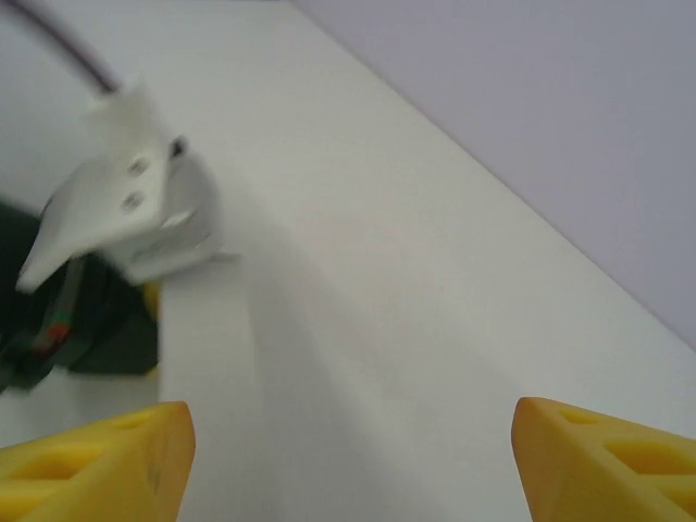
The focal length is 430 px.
Relative to the camera, the spot at pixel <432, 129> sits at a depth of 0.581 meters.
Seen from the camera, of the spot at pixel <287, 71> and the spot at pixel <575, 383> the further one is the spot at pixel <287, 71>.
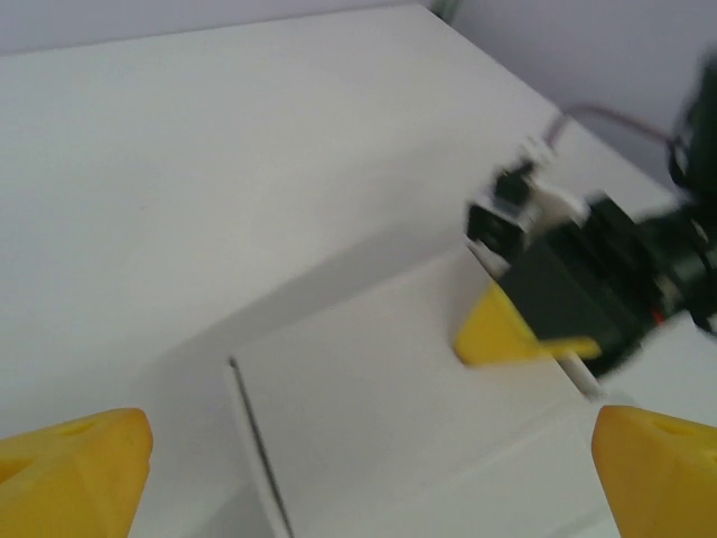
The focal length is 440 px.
Relative to the camera, the spot at pixel <290, 303> sits at a depth of 0.326 meters.
Seen from the camera, of the spot at pixel <149, 17> and the spot at pixel <499, 368> the further one is the spot at pixel <149, 17>.
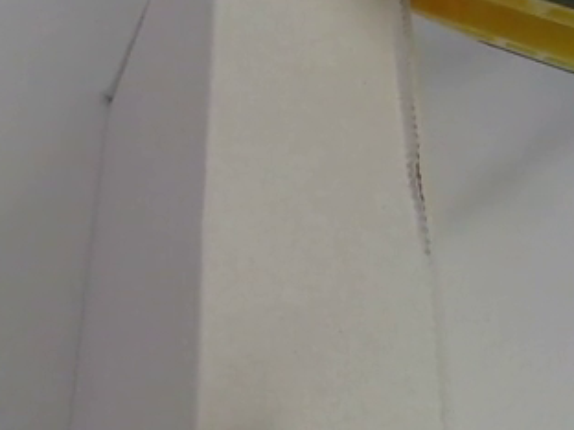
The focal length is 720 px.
Relative to the camera, the spot at pixel <339, 329> sits at a depth of 0.100 meters.
Seen from the camera, of the spot at pixel <311, 184> and the spot at pixel <552, 107> the further one is the spot at pixel <552, 107>.
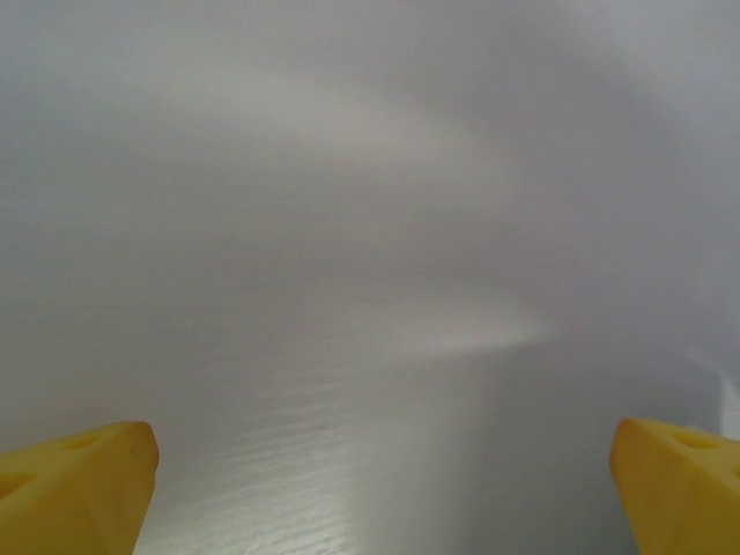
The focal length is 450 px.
Relative to the camera, the spot at pixel <618, 523> sits at a depth of 0.208 meters.
Seen from the camera, of the spot at pixel <158, 80> and the spot at pixel <615, 164> the further one is the spot at pixel <615, 164>.
